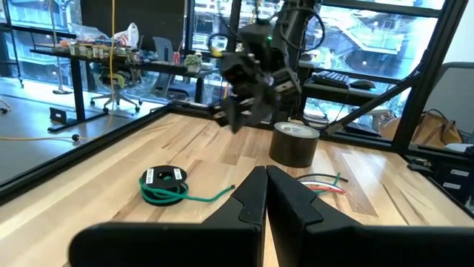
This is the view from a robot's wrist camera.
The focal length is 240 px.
If the small spool at column 295, row 137 and the black spool at column 153, row 179 traded places in a tray, with the small spool at column 295, row 137 moving to where the black spool at column 153, row 179 is, which way in the image would the small spool at column 295, row 137 move, left or right?
a) right
b) left

b

From the camera's view, is it untrue that the small spool at column 295, row 137 is not to the right of the black spool at column 153, row 179?
a) yes
b) no

a

Turn the image a quarter turn anticlockwise: which of the black spool at column 153, row 179 or the small spool at column 295, row 137 is then nearer the right-hand edge?
a) the small spool
b) the black spool

b

